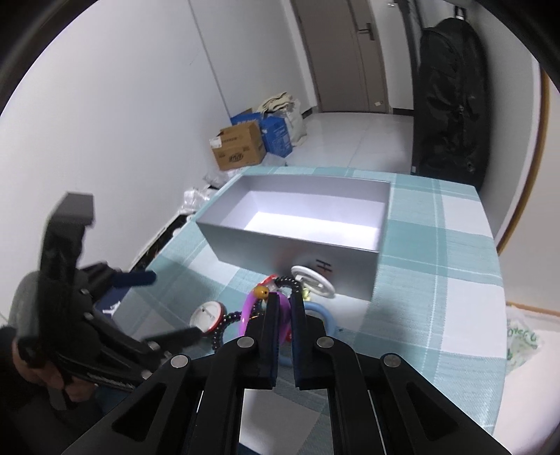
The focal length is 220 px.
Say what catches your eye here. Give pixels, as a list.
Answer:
- purple bangle (249, 307)
- black bag (452, 105)

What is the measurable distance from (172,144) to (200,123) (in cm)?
22.9

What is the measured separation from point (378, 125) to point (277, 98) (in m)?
0.975

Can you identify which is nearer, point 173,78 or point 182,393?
point 182,393

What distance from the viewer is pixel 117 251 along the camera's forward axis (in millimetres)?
815

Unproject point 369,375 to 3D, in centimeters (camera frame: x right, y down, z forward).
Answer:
(3.0, 4.8, 6.3)

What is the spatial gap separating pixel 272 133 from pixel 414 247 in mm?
1277

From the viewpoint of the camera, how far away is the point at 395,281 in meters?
0.180

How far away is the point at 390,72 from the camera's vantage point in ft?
4.905

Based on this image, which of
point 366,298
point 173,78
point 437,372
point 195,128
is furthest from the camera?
point 195,128

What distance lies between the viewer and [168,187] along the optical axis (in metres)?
1.000

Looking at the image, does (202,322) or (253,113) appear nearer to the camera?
(202,322)

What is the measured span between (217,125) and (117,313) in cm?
128.1

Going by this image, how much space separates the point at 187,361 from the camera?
65mm

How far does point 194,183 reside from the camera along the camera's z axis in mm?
1147

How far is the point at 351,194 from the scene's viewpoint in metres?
0.218

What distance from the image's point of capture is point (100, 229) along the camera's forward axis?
0.717 metres

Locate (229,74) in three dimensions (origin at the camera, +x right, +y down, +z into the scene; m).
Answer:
(-0.381, -1.150, 1.101)
